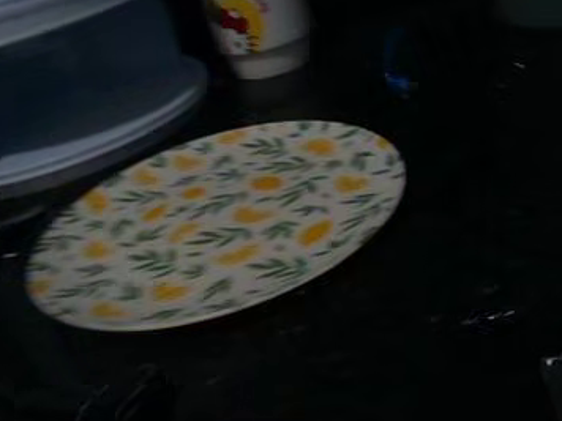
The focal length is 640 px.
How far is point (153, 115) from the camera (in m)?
0.461
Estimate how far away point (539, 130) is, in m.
0.347
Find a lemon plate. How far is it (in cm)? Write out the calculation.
Pixel: (228, 219)
Opposite edges: (26, 288), (402, 163)
Size in pixels = √((402 − 26)² + (288 − 163)²) = 396 px
Actual size ≈ 19.9 cm
Distance from the camera = focal length × actual size ÷ size in pixels = 640 × 19.9 ÷ 396 = 32.2 cm
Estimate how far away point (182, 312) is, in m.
0.270
